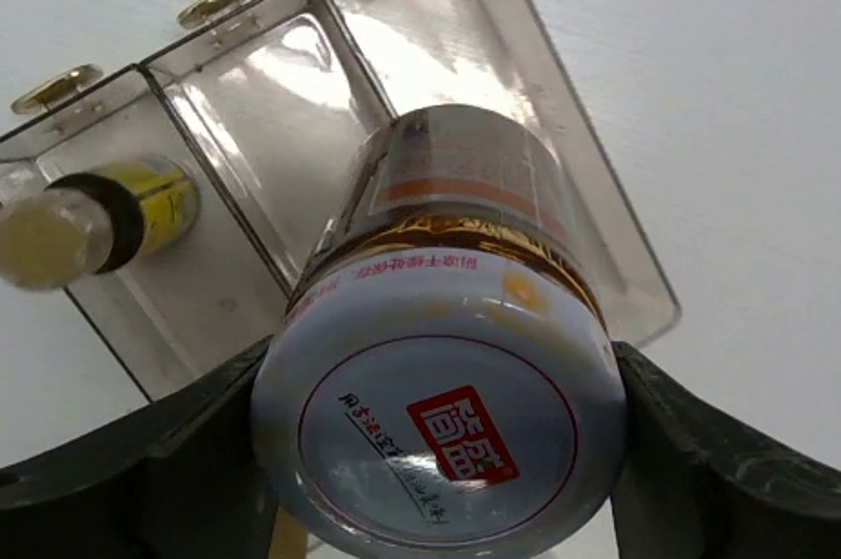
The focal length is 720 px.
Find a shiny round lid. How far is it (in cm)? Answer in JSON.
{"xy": [440, 391], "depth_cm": 10.4}
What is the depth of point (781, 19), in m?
0.41
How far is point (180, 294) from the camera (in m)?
0.36
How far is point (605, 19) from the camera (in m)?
0.39
